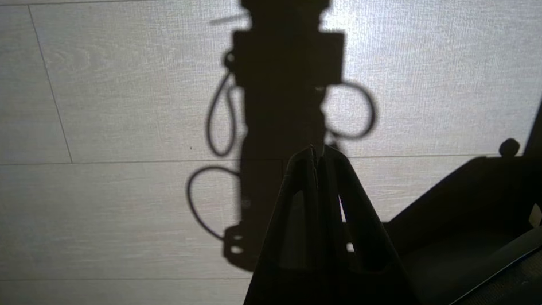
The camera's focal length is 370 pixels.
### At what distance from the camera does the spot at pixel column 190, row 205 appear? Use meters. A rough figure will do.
approx. 0.53 m

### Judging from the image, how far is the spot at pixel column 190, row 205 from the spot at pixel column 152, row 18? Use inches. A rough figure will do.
approx. 10 in

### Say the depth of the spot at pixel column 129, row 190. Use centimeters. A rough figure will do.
approx. 52 cm

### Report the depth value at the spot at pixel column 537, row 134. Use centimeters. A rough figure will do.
approx. 46 cm

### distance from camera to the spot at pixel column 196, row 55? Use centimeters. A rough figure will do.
approx. 45 cm

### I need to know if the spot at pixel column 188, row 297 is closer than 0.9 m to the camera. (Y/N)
Y

